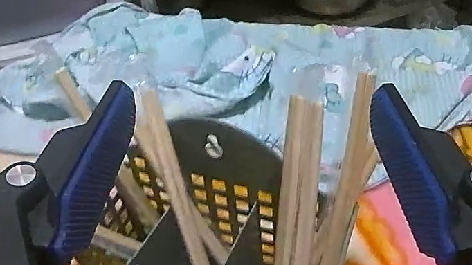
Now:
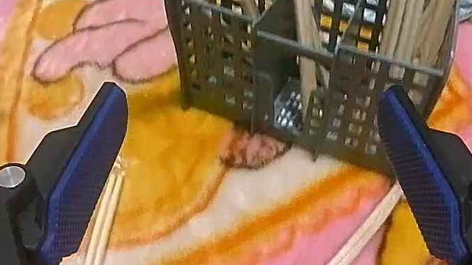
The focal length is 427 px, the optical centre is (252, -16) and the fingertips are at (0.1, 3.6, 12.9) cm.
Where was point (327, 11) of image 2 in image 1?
[223, 219]
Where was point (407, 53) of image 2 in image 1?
out of view
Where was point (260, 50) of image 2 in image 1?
out of view
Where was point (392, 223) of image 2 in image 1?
out of view
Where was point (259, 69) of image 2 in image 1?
out of view
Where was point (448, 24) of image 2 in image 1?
[343, 243]
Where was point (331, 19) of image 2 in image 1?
[230, 225]
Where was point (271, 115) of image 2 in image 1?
out of view
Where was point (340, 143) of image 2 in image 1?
out of view
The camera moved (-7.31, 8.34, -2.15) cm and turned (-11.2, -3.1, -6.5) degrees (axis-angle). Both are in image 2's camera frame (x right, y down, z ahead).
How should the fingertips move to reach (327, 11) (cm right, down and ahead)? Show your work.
In image 1: (223, 219)
Lens distortion: too large to triangulate
Depth ~ 30.3 cm
Right of the camera = (x - centre x) * depth / focal length = (327 - 252) * 30.3 / 427 = 5.3 cm
Down from the camera = (y - centre y) * depth / focal length = (11 - (-16)) * 30.3 / 427 = 1.9 cm
From the fingertips = (right, down, depth) - fingertips = (5.3, 1.9, 30.3) - (0.1, 3.6, 12.9) = (5.2, -1.7, 17.4) cm
Between the fingers? no
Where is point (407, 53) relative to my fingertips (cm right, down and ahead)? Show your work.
In image 1: out of view, so can't triangulate
Depth ~ 25.2 cm
Right of the camera ~ 9.8 cm
Down from the camera ~ 4.4 cm
From the fingertips = (right, down, depth) - fingertips = (9.8, 4.4, 25.2) - (0.1, 3.6, 12.9) = (9.7, 0.8, 12.3) cm
Between the fingers? no
